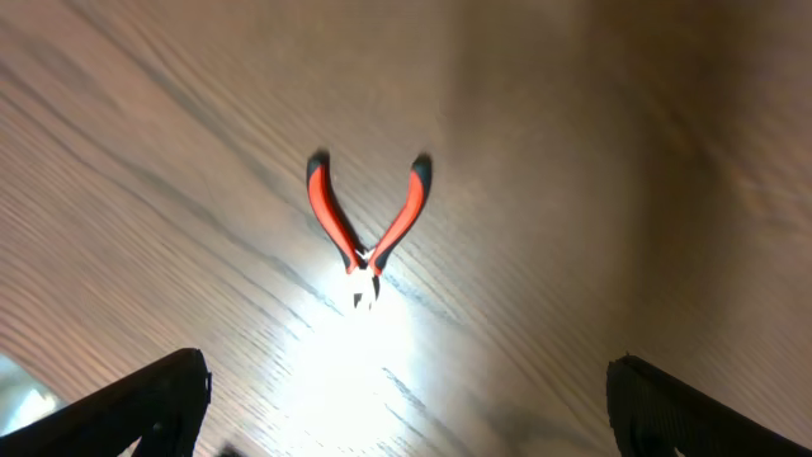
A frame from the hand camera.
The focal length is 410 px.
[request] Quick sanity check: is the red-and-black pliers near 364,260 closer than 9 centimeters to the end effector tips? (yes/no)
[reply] No.
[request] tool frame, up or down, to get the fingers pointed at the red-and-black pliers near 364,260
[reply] Down.
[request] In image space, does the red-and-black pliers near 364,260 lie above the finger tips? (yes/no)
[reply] Yes.
